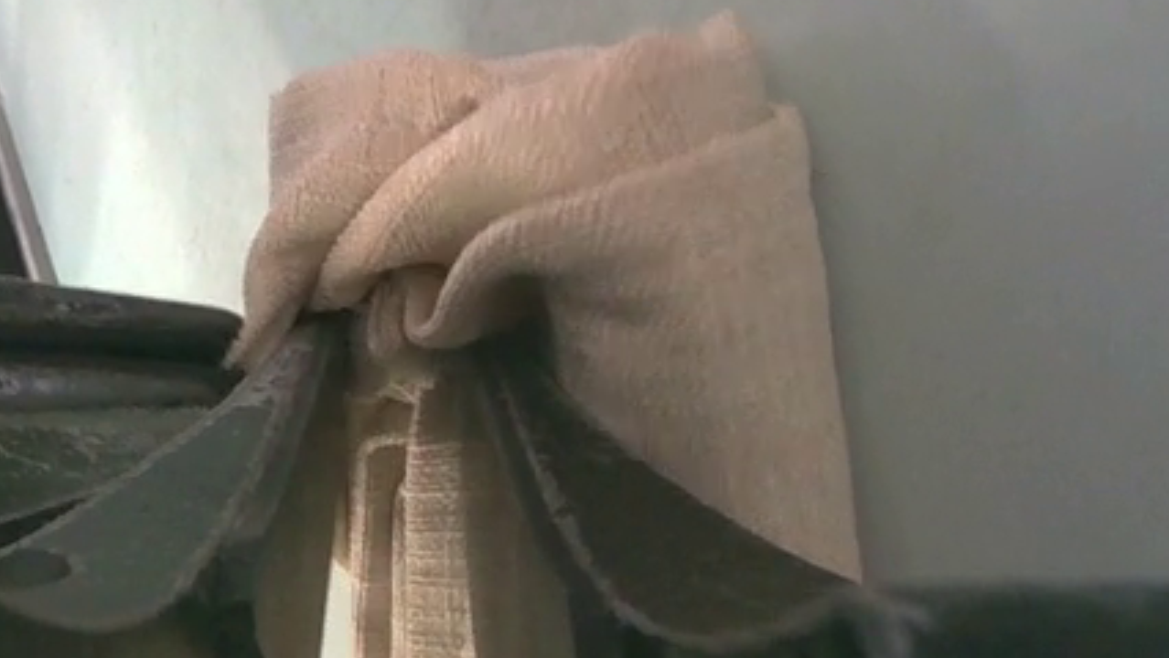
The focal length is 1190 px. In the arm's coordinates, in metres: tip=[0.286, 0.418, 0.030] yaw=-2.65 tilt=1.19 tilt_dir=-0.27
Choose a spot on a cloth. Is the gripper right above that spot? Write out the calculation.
Cloth: pixel (574, 185)
Spot straight below the gripper: (398, 332)
Gap right in the image: about 0.038 m
Gap up in the image: about 0.025 m
Image right, in the arm's axes = (cos(yaw), sin(yaw)) = (cos(-2.65), sin(-2.65)) = (-0.882, -0.472)
Image up, in the arm's axes = (-sin(yaw), cos(yaw)) = (0.472, -0.882)
Move = gap right * image right + gap up * image up = 0.038 * (-0.882, -0.472) + 0.025 * (0.472, -0.882) = (-0.022, -0.040) m
New position = tip + move = (0.286, 0.418) + (-0.022, -0.040) = (0.264, 0.378) m
Distance to move = sqrt((-0.022)^2 + (-0.040)^2) = 0.046 m
Lined up (within 0.02 m)? 0.046 >= 0.02, so no
